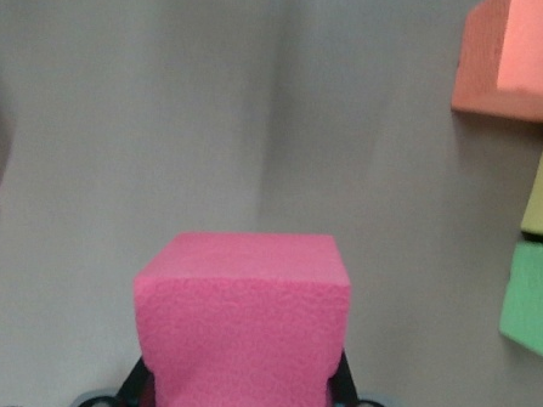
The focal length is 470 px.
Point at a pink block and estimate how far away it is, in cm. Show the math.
Position in the image: (242, 311)
Edges: (144, 353), (338, 359)
Size in the image = √((338 − 144)² + (359 − 353)²) = 194 px
True size ≈ 5.5 cm
Distance = focal length × true size / size in the image = 470 × 5.5 / 194 = 13.3 cm
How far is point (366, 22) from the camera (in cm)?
29.8
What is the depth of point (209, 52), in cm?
29.8
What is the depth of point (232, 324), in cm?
12.9
